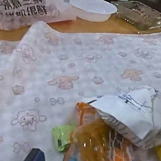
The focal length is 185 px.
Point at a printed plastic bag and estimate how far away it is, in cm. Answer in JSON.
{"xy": [24, 0], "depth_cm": 31.5}
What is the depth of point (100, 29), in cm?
46.1
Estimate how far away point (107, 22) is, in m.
0.505
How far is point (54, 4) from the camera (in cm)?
35.0
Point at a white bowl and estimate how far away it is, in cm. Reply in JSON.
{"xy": [93, 9], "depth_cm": 50.0}
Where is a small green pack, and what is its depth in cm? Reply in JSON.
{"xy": [61, 136], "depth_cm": 21.8}
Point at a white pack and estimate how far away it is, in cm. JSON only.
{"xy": [132, 114], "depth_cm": 19.8}
